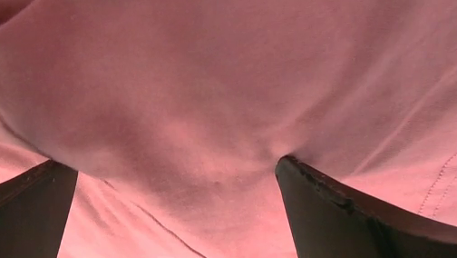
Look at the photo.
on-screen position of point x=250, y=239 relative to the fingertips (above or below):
Below.
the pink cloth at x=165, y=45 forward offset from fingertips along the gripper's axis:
0.9 cm.
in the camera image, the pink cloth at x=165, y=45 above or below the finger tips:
Above.
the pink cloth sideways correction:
0.3 cm to the left.
